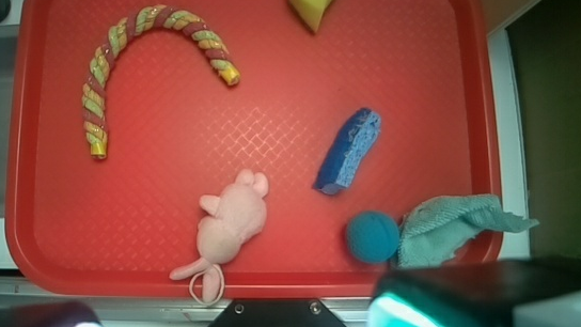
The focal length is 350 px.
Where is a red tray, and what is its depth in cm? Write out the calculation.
Pixel: (80, 259)
Endpoints: (12, 122), (493, 122)
Apparent span = 493 - 12 = 481 px
Physical span: about 40.9 cm
Depth = focal length * physical span / apparent span = 350 * 40.9 / 481 = 29.8 cm
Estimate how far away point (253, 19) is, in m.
0.308
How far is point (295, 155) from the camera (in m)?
0.298
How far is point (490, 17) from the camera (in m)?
0.304
